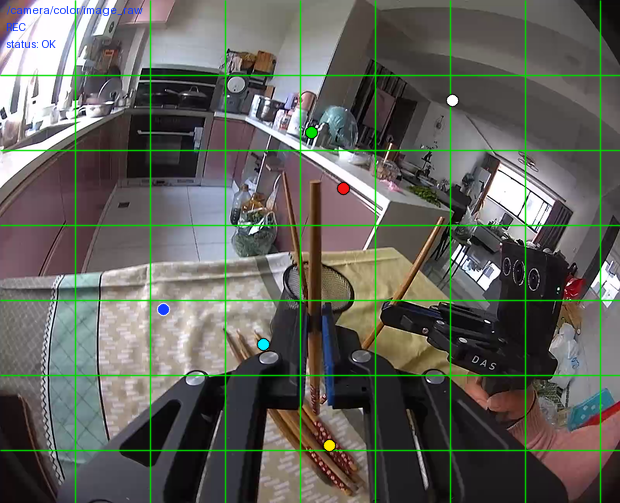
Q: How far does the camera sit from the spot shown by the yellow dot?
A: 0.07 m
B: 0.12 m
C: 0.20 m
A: C
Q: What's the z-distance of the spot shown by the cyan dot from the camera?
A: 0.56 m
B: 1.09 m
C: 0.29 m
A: C
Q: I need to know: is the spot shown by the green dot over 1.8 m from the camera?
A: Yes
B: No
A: B
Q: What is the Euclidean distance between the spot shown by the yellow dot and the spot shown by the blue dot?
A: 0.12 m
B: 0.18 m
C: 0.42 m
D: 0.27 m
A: D
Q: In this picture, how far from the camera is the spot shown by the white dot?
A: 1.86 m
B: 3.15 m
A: B
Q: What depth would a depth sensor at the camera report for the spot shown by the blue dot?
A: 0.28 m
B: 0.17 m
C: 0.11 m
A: A
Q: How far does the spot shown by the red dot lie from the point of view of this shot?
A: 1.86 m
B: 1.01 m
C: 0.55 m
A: B
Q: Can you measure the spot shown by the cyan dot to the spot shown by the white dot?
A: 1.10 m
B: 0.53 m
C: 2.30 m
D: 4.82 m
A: D
